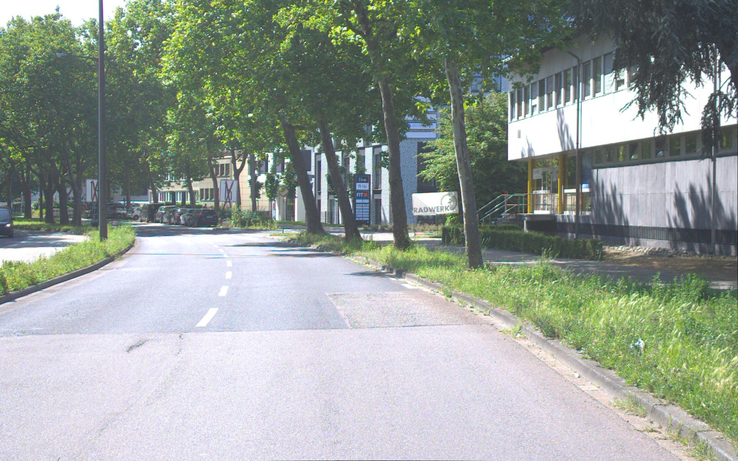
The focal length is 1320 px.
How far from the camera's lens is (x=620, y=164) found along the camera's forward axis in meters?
51.2

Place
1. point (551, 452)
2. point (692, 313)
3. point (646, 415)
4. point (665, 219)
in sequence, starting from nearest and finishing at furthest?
point (551, 452)
point (646, 415)
point (692, 313)
point (665, 219)

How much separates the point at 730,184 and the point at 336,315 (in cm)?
2511

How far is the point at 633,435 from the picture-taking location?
8378 mm

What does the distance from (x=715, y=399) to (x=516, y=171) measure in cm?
6509

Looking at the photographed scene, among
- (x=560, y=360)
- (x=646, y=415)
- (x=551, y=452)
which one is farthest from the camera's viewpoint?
(x=560, y=360)

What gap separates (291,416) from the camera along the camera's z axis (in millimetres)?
9297

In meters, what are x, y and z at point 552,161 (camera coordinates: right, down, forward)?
(8.93, -3.06, 63.30)

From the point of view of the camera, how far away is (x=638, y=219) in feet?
160

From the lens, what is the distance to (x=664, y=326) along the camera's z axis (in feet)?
41.7

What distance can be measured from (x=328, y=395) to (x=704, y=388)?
2972 mm

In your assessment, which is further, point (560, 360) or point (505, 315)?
point (505, 315)

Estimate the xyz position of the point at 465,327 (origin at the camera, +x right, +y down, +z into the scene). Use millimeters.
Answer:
(1165, 1193, 15461)

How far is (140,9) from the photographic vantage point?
60978 mm

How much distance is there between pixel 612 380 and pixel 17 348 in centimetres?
666

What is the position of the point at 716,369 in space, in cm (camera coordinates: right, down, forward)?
(263, 107, 989)

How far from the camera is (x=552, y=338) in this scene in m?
13.2

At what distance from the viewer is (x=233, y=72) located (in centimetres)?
4965

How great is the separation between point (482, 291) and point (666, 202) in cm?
2725

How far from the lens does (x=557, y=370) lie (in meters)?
11.7

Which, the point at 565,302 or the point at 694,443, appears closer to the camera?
the point at 694,443

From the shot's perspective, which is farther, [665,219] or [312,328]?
[665,219]

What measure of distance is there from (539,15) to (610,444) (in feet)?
54.5
